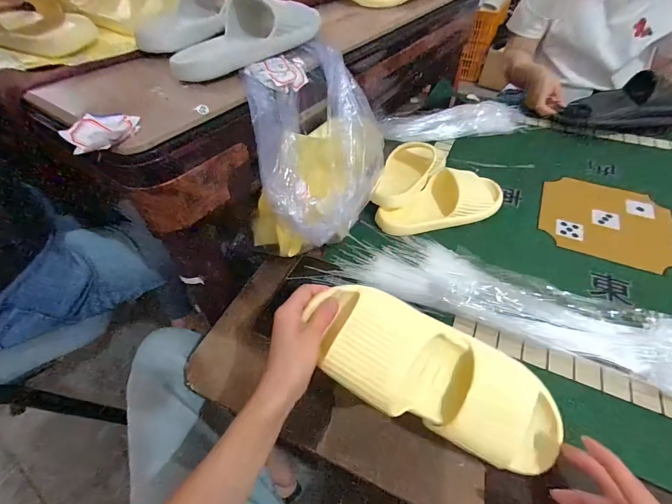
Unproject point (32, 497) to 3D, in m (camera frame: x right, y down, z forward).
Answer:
(-0.717, 0.579, 0.791)

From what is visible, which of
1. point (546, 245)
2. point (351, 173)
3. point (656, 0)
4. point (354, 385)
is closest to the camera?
point (354, 385)

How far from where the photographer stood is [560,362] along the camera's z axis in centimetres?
44.4

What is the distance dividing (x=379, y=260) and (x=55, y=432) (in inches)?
38.41

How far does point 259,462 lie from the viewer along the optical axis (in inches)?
12.79

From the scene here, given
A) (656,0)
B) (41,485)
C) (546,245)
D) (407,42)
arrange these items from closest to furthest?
1. (546,245)
2. (407,42)
3. (41,485)
4. (656,0)

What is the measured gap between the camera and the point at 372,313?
340 millimetres

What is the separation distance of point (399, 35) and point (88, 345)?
806mm

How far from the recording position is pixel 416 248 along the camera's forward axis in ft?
1.873

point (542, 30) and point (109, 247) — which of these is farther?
point (542, 30)

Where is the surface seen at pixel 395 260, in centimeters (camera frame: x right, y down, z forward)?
(9.7, 1.4, 55.3)

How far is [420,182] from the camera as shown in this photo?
2.188ft

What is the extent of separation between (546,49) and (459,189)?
837mm

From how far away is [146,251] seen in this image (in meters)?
0.584

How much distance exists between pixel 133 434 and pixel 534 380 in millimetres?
513

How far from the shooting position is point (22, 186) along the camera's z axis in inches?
23.40

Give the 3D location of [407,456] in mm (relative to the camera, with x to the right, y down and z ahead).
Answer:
(82, 234, 385)

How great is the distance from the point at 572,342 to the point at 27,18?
3.331ft

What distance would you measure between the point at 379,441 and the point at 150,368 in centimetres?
34.7

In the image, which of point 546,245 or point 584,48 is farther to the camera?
point 584,48

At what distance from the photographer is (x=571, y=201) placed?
2.248 feet

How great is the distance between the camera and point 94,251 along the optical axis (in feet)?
1.783

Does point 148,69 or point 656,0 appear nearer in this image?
point 148,69
